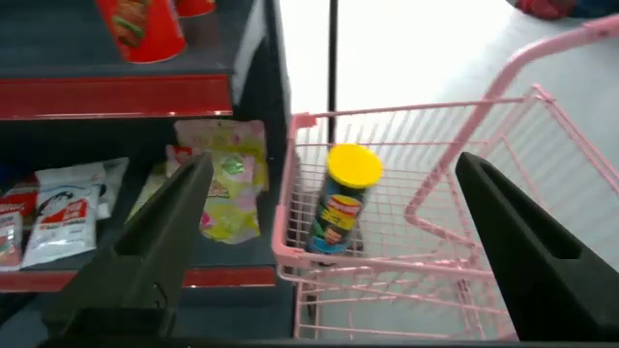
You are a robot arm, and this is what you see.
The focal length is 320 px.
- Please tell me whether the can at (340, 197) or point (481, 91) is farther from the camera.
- Point (481, 91).
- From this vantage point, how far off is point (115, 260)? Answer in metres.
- Approximately 0.073 m.
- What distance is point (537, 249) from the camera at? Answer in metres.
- Approximately 0.077 m.
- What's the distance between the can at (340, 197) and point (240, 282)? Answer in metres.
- Approximately 0.368 m.
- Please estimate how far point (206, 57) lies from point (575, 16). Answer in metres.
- Approximately 3.595 m.
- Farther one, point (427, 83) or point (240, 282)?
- Point (427, 83).
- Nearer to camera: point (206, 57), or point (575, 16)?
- Point (206, 57).
